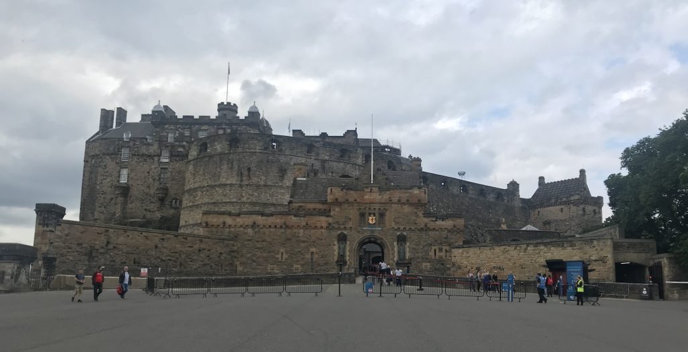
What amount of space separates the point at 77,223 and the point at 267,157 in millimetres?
20532

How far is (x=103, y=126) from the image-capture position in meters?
59.5

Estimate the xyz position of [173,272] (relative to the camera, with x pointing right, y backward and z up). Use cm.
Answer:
(-896, -3151, -507)

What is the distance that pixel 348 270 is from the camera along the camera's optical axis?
34528mm

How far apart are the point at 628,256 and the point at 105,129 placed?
162 ft

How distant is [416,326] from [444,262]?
24505 millimetres

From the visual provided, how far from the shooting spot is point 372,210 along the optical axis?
1409 inches

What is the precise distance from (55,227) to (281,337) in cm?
2335

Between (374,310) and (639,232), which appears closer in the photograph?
(374,310)

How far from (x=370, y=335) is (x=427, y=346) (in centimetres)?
142

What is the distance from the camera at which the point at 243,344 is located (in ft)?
28.7

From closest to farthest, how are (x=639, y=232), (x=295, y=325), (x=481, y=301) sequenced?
(x=295, y=325)
(x=481, y=301)
(x=639, y=232)

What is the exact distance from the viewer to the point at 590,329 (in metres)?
11.5

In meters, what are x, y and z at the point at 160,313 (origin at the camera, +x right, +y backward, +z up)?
(-4.13, -13.45, -3.10)

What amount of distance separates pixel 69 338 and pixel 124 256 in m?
21.7

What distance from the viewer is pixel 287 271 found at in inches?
1362

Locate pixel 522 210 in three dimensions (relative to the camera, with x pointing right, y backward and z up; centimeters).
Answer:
(1857, -6235, -358)

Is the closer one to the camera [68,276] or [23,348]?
[23,348]

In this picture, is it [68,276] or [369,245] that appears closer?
[68,276]

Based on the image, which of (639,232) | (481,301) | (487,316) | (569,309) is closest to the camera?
(487,316)

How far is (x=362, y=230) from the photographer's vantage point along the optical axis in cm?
3559

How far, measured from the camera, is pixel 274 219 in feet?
116

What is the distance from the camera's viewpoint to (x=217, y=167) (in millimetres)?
47713
